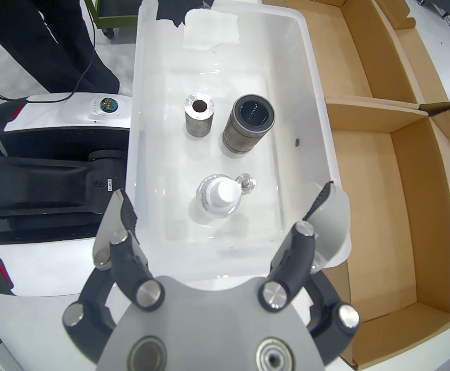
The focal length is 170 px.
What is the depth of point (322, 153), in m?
0.17
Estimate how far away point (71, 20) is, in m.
0.50
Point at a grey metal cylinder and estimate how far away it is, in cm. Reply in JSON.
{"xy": [199, 104], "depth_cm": 21.4}
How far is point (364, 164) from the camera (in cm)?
27.6
